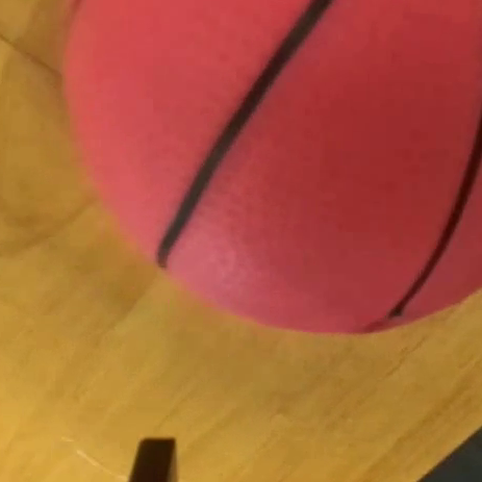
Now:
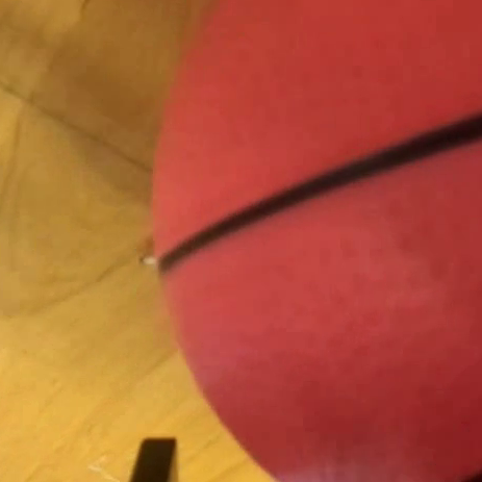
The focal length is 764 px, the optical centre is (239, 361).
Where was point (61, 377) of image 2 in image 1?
[36, 328]
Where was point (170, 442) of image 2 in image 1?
on the gripper
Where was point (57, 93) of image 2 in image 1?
[35, 40]
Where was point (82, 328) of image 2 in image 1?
[54, 274]
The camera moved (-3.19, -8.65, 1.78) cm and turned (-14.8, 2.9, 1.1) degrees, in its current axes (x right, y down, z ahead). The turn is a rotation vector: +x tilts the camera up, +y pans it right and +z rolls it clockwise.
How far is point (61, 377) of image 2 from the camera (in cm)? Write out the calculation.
In image 1: (36, 328)
Lens distortion: small
Without the rotation = (36, 328) rotated by (14.8, -2.9, -1.1) degrees = (-19, 126)
Shift in y = 126 - 377 = -251 px
Pixels from centre = 126 - 361 = -235 px
Depth = (focal length * move down - pixels from centre * move ahead) / shift = (764 * (-8.65) - (-235) * 1.78) / (-251) = (-6608.6 - (-418.3)) / (-251) = -6190.3 / (-251) = 24.7 cm
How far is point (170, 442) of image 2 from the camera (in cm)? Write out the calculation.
In image 1: it moves with the camera, so can't triangulate
Estimated depth ~ 15.3 cm
